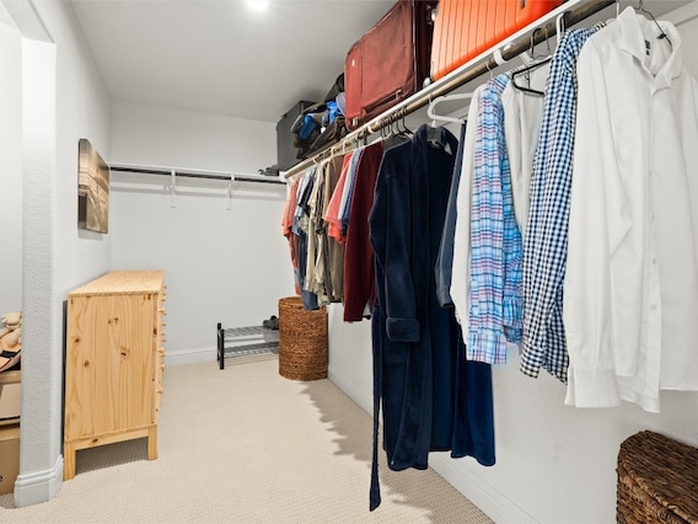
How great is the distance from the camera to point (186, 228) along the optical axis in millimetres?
3800

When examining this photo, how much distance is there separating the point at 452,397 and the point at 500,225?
0.66 m

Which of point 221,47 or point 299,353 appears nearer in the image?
point 221,47

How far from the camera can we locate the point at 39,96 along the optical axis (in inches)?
71.1

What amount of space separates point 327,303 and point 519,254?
1.22m

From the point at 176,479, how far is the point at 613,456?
1.88 m

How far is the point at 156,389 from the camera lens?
2.21 m

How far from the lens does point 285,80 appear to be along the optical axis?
118 inches

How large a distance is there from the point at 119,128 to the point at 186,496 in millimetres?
3072

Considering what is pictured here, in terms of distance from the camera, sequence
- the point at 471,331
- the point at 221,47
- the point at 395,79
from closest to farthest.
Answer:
1. the point at 471,331
2. the point at 395,79
3. the point at 221,47

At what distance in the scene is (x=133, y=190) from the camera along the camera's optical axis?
3.60 metres

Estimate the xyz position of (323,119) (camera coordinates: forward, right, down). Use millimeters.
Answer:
(2578, -160, -920)

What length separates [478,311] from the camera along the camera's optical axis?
39.6 inches

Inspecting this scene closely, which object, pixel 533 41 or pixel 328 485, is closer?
pixel 533 41

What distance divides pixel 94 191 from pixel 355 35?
1.86 meters

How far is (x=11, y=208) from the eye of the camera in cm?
255

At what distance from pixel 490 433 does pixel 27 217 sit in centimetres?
209

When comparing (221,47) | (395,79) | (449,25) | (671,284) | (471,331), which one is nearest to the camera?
(671,284)

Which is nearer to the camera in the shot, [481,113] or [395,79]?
[481,113]

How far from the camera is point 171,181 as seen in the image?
371 cm

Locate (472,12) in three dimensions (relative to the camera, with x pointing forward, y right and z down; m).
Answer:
(1.32, 0.42, -0.84)

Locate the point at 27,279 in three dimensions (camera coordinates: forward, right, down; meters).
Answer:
(1.79, -1.40, 0.08)

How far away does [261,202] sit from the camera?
4.06 meters
